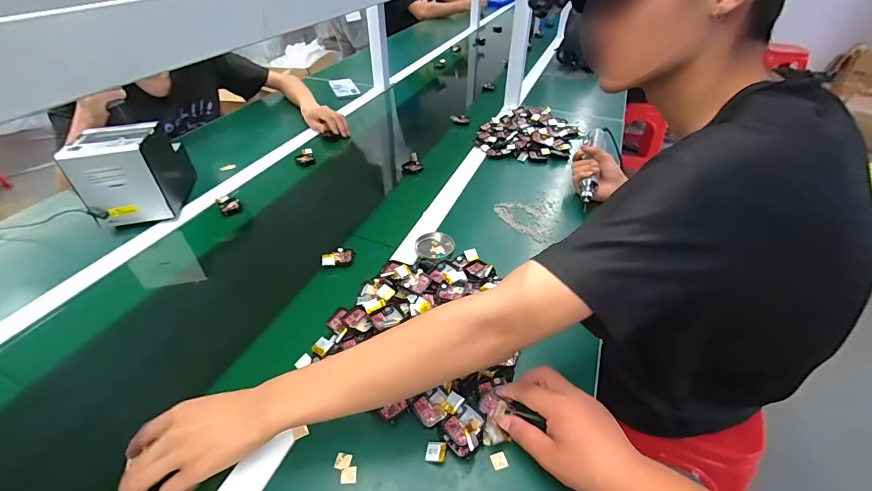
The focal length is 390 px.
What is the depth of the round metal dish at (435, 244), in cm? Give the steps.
Edge pixels: (414, 246), (455, 246)
Actual span ~ 6.9 cm
Span in the image = 455 - 414 = 41 px
Distance = focal length * actual span / span in the image = 390 * 6.9 / 41 = 65.6 cm
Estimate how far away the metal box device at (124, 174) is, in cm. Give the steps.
Edge pixels: (60, 170), (195, 170)
Actual span ~ 25.4 cm
Span in the image = 195 - 60 = 135 px
Distance = focal length * actual span / span in the image = 390 * 25.4 / 135 = 73.4 cm
